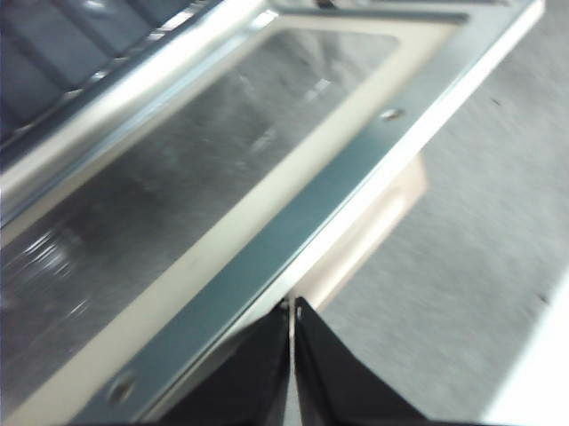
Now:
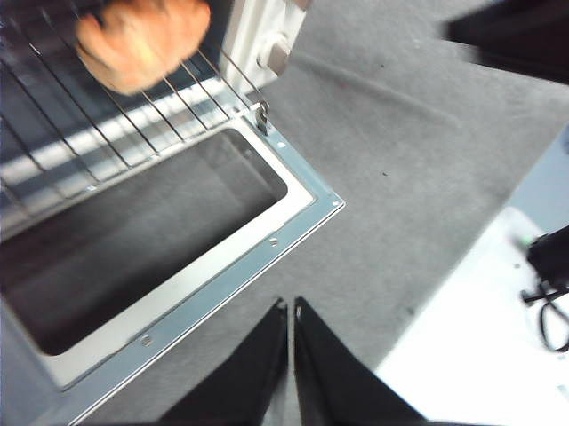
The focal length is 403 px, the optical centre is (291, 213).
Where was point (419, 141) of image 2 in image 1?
[555, 45]
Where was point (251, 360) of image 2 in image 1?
on the gripper
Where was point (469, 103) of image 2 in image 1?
out of view
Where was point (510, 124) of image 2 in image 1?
out of view
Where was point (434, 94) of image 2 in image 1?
out of view
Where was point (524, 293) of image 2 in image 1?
out of view
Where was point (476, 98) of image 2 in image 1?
out of view
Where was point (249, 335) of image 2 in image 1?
on the gripper
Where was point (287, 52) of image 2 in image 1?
out of view
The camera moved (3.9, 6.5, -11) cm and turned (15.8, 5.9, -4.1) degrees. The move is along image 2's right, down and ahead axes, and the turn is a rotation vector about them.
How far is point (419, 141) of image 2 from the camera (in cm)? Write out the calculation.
Same point in image 1: (555, 45)
Lens distortion: small
Corrected for the turn = (555, 45) rotated by (-15.8, -5.9, 4.1) degrees = (491, 186)
Disparity in x = 491 - 419 = 72 px
Pixels from centre = 491 - 291 = 200 px
Depth = (focal length * move right - pixels from centre * move ahead) / disparity = (403 * 3.9 - 200 * (-11)) / 72 = (1571.7 - (-2200)) / 72 = 3771.7 / 72 = 52.4 cm
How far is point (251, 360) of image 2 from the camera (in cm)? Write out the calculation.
Same point in image 1: it moves with the camera, so can't triangulate
Depth by eye: about 8.4 cm
